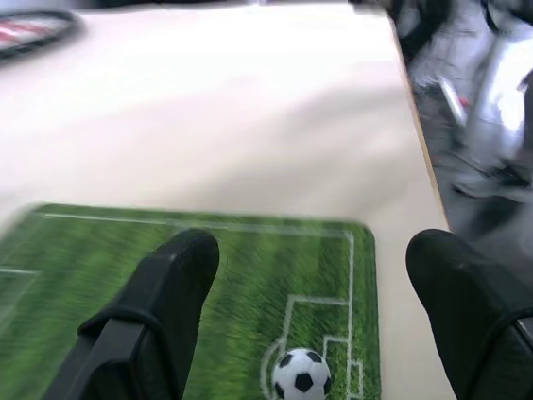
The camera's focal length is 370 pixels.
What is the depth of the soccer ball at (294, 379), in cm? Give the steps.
Physical size ≈ 2.3 cm
Opposite edges: (272, 379), (331, 379)
Apparent size = 331 − 272 = 59 px
Depth = focal length × physical size / apparent size = 370 × 2.3 / 59 = 14.4 cm
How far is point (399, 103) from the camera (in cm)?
35.5
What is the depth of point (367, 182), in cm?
26.4
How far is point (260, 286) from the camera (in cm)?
19.9
